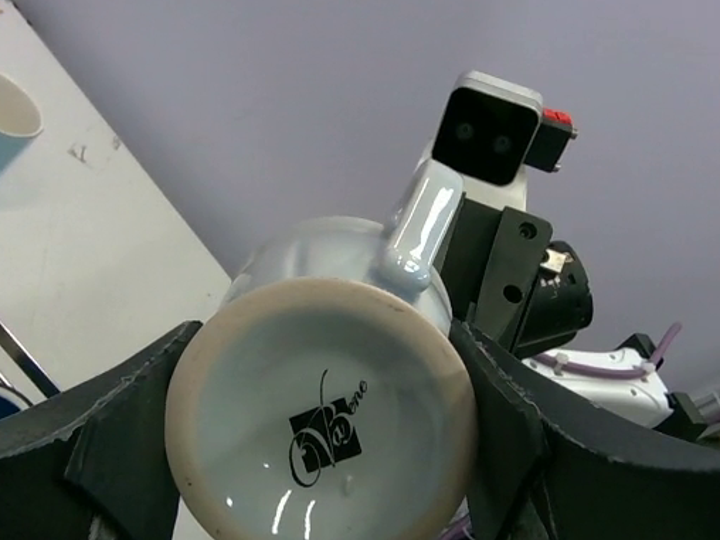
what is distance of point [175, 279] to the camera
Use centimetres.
69.4
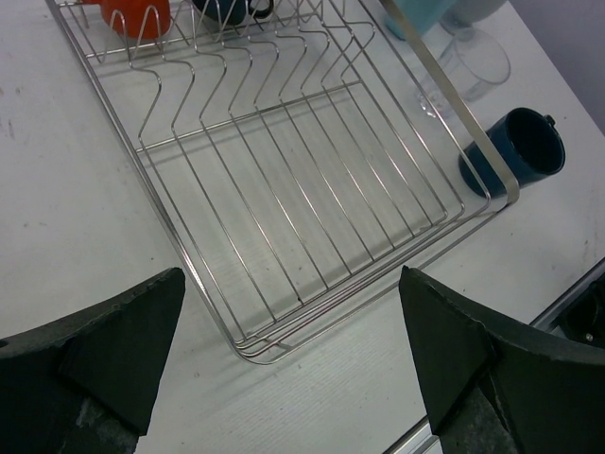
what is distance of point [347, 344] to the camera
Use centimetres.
36.4
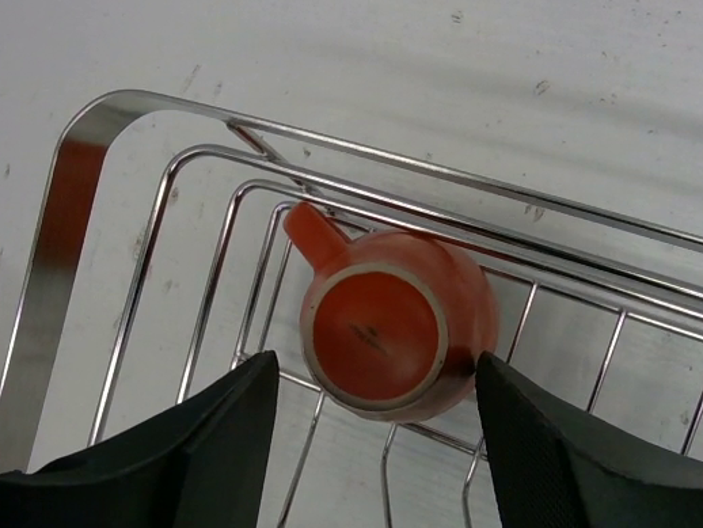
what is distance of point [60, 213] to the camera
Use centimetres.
13.2
